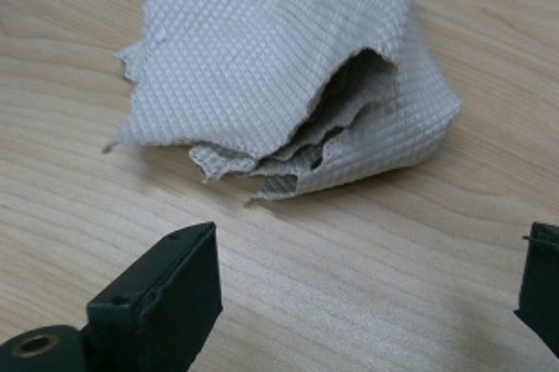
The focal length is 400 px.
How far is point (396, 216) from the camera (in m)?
0.13
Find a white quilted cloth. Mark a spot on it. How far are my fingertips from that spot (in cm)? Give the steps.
Where the fingertips would meet: at (368, 240), depth: about 11.2 cm
White quilted cloth: at (296, 86), depth: about 13.3 cm
Forward = object depth - fingertip depth = 13.3 - 11.2 = 2.1 cm
Right of the fingertips: about -2.2 cm
Down from the fingertips: about -5.1 cm
Straight-line distance = sqrt(forward^2 + right^2 + down^2) = sqrt(2.1^2 + (-2.2)^2 + (-5.1)^2) = 5.9 cm
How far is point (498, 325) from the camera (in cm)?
11.6
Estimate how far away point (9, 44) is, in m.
0.17
